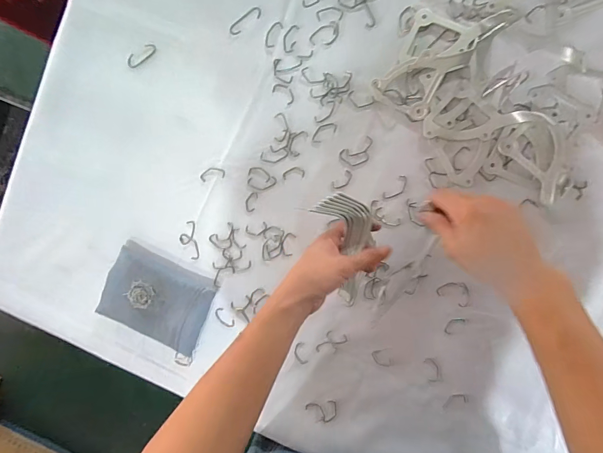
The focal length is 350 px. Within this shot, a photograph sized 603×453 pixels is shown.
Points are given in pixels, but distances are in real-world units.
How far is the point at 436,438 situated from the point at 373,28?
1.982 ft

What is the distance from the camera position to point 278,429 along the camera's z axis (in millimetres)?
540

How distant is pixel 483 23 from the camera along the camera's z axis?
1.577 feet

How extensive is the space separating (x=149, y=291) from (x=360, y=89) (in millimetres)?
434

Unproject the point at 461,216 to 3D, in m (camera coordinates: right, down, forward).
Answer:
(0.146, -0.009, 0.318)

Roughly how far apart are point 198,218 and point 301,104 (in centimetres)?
23.4

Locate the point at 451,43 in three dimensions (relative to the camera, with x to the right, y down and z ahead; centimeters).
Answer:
(21.0, -25.5, 48.9)

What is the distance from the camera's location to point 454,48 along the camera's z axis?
488mm

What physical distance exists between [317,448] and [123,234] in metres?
0.449

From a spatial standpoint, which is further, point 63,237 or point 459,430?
point 63,237

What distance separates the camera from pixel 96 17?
55.1 cm

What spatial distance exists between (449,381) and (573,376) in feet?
0.877

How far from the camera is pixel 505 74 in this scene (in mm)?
486

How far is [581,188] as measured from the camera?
476 millimetres

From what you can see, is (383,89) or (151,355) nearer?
(383,89)

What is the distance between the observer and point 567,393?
0.263 m

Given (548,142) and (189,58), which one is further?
(189,58)

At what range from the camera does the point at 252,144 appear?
1.745 ft

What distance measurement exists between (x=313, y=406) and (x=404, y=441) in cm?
14.2

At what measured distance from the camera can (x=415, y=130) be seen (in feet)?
1.634

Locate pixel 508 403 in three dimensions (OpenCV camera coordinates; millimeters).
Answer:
(292, 249, 493)
